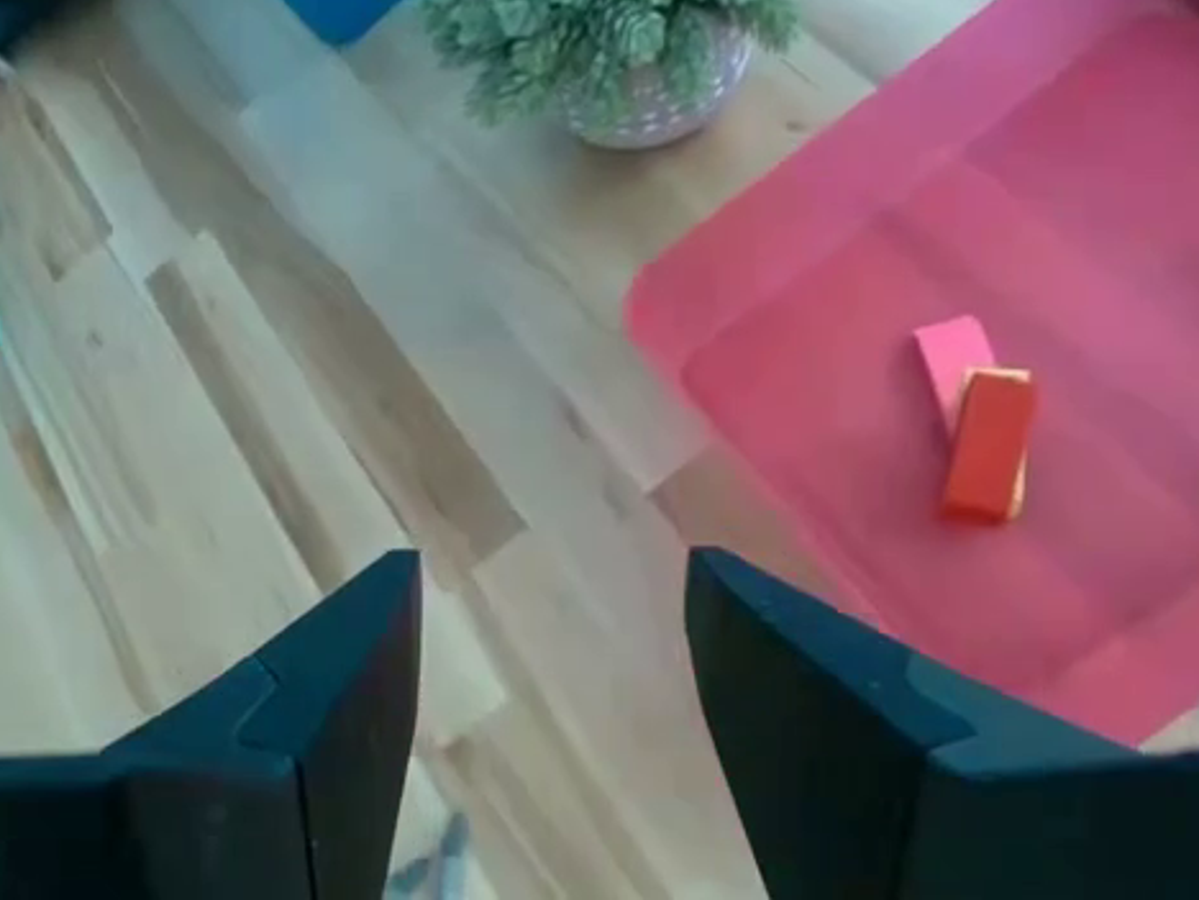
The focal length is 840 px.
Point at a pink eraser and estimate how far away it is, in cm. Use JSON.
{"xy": [956, 347], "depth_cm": 29.9}
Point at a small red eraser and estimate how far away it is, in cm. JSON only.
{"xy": [1000, 398], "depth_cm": 27.0}
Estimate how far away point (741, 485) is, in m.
0.313
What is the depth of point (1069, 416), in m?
0.287
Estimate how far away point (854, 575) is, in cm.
29.4
